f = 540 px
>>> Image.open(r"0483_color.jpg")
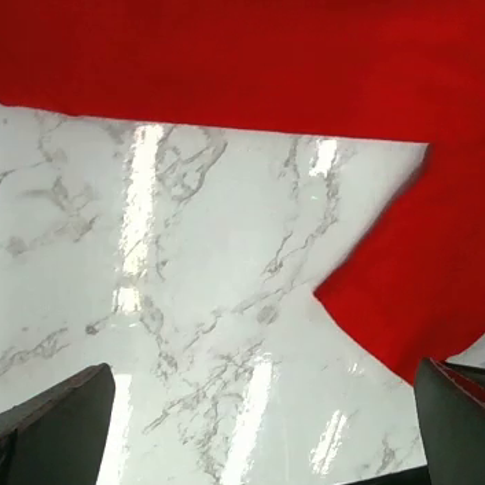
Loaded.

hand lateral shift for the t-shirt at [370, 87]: right by 49 mm
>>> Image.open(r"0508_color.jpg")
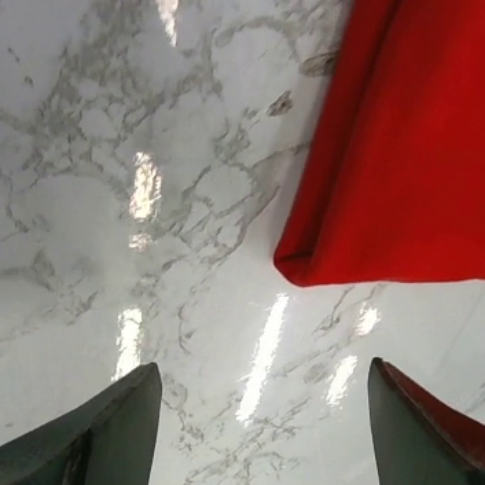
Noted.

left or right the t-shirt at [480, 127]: right
